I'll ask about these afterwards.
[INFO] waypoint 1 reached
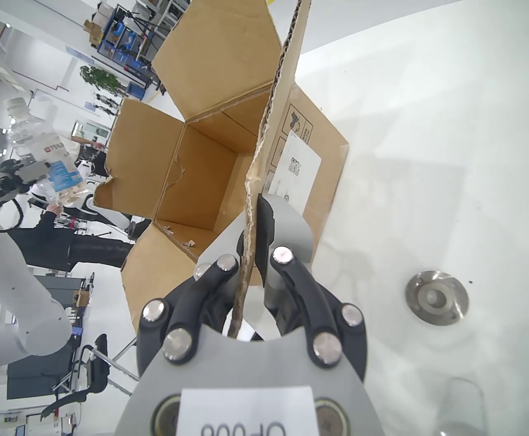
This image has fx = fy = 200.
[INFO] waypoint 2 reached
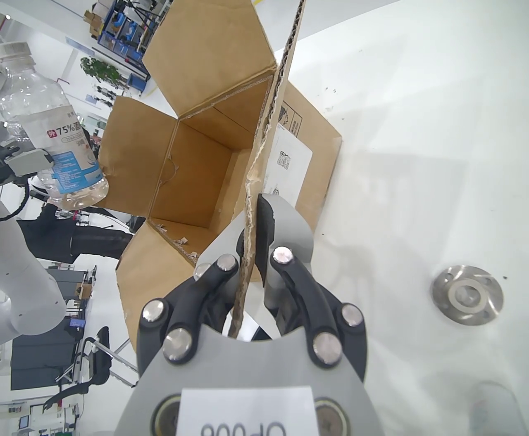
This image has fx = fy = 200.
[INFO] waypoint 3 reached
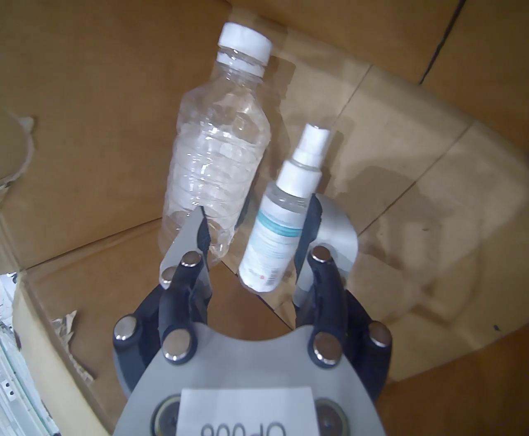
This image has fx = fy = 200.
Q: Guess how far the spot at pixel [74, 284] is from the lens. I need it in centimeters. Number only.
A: 15.3
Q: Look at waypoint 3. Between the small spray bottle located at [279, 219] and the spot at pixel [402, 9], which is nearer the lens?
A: spot at pixel [402, 9]
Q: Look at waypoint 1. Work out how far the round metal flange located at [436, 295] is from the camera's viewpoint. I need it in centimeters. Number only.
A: 18.5
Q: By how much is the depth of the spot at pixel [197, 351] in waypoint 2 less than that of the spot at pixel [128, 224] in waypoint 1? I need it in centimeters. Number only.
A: 195.0
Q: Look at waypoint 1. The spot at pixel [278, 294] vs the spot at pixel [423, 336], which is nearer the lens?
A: spot at pixel [278, 294]
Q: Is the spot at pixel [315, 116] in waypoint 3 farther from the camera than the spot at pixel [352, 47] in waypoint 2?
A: no
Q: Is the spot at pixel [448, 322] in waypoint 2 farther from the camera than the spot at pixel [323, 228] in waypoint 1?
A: no
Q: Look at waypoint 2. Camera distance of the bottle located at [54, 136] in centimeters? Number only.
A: 20.1
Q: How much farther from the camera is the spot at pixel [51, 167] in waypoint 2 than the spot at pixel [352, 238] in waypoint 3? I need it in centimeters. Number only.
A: 12.0
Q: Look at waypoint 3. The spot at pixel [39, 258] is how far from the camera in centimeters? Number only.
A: 15.0
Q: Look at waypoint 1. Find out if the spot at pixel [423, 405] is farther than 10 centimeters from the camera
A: yes
